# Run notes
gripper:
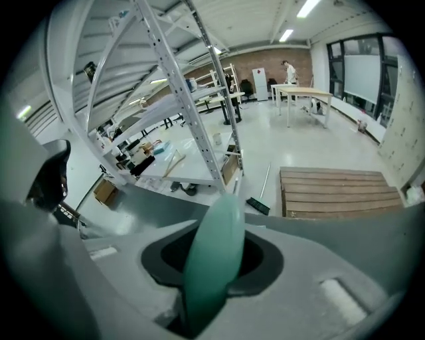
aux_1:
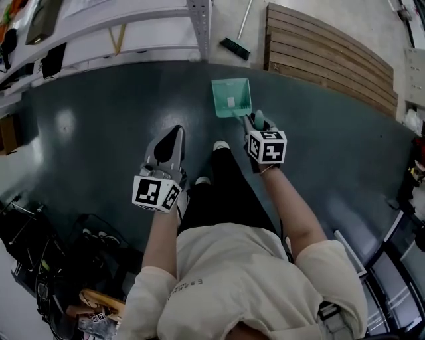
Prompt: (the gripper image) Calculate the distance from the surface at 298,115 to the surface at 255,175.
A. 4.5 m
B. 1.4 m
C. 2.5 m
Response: C

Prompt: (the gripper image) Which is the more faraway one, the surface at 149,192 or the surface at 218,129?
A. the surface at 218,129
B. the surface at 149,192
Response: A

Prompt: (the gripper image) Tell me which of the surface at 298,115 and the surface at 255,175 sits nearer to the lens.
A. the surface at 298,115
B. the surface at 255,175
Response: B

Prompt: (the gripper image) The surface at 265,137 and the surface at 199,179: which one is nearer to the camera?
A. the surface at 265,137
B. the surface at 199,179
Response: B

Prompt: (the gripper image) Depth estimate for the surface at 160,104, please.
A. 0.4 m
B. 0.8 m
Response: A

